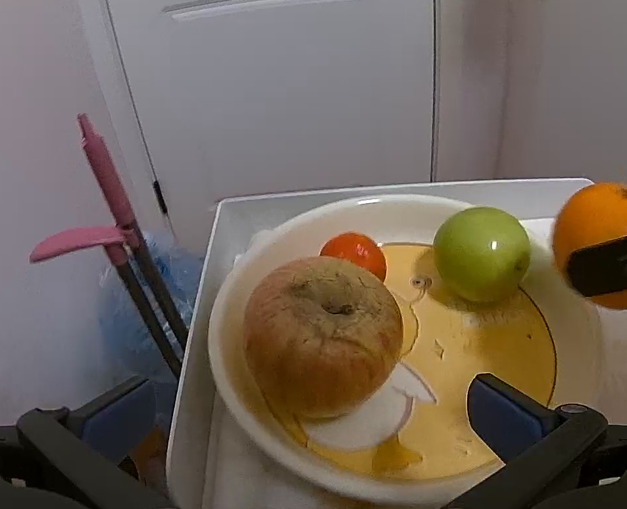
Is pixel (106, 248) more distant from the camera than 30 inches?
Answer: no
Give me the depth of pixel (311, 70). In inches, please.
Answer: 44.1
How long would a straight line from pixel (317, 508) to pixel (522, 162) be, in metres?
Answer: 1.120
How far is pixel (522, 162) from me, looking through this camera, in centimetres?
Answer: 112.8
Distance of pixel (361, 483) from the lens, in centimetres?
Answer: 17.4
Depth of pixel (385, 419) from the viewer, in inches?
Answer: 8.8
